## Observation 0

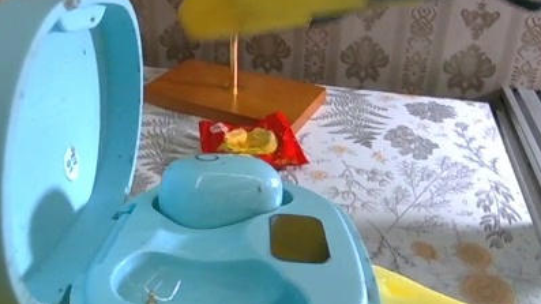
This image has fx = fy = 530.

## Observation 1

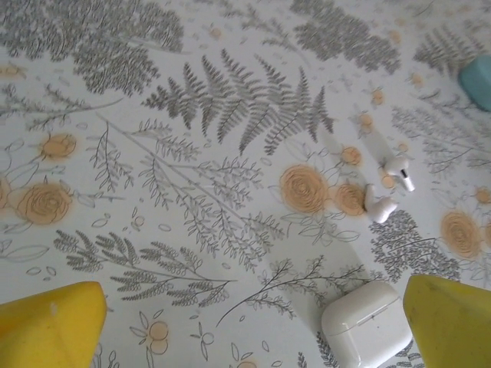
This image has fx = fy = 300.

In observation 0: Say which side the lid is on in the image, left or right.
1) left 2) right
1
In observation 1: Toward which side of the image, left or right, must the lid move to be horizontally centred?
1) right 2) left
2
